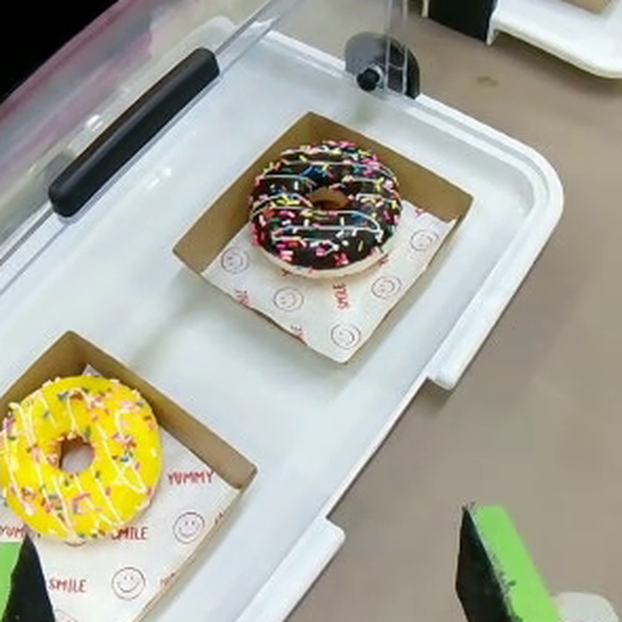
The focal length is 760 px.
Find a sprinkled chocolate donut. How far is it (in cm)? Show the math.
Pixel: (325, 205)
Edge pixels: (251, 208), (401, 208)
Apparent size = 401 − 251 = 150 px
Real size ≈ 9.1 cm
Distance from the camera = focal length × real size ÷ apparent size = 760 × 9.1 ÷ 150 = 46.1 cm
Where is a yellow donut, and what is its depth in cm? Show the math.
Pixel: (91, 504)
Edge pixels: (72, 378), (85, 538)
Apparent size = √((85 − 72)² + (538 − 378)²) = 161 px
Real size ≈ 8.9 cm
Distance from the camera = focal length × real size ÷ apparent size = 760 × 8.9 ÷ 161 = 42.0 cm
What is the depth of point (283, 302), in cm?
44.9
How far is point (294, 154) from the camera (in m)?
0.47
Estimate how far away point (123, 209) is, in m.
0.51
